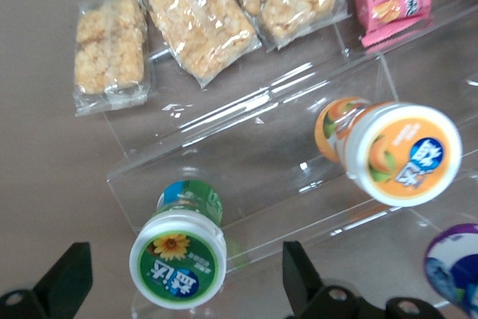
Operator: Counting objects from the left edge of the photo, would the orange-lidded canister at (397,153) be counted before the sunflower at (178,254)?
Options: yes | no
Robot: no
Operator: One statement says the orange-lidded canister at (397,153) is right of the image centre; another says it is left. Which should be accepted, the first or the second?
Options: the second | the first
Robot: the first
